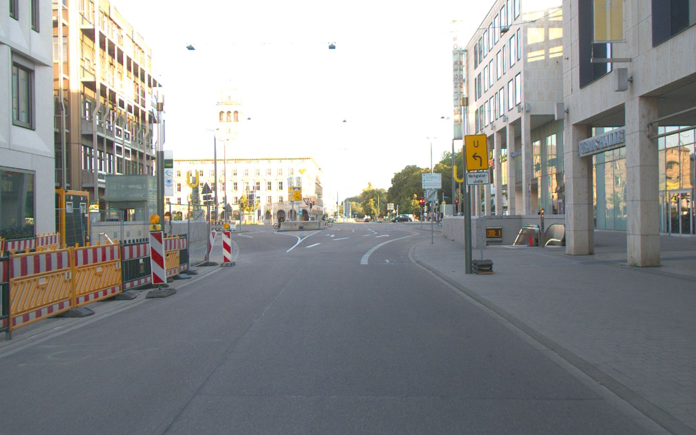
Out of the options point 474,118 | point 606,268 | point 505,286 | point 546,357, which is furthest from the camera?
point 474,118

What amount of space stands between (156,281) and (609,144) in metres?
13.3

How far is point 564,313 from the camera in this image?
9.36 metres

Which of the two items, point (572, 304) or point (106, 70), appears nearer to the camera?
point (572, 304)

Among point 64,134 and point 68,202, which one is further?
point 64,134

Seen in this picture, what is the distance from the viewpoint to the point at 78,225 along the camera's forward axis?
27.3 metres

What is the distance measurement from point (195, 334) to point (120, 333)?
1.10 m

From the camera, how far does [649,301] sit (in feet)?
33.4

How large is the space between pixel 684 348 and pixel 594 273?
847 cm

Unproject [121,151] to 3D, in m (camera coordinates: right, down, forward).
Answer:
(-20.65, -5.73, 57.34)

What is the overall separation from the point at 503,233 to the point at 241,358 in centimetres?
3379

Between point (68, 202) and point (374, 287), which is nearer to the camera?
point (374, 287)

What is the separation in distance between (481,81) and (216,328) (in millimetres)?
63375

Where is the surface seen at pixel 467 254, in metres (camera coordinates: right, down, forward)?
(4.52, 1.34, 23.58)

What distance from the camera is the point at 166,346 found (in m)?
7.40

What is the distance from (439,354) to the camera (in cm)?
676

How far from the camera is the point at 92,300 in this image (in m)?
10.9

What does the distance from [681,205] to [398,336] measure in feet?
99.2

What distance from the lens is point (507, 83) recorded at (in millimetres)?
56385

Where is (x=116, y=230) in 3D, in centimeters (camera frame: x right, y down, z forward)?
(-1324, 72, 3595)

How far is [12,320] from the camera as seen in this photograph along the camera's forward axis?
811 centimetres

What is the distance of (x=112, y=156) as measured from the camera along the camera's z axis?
57.6m

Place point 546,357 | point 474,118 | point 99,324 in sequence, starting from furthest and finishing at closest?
point 474,118 > point 99,324 > point 546,357
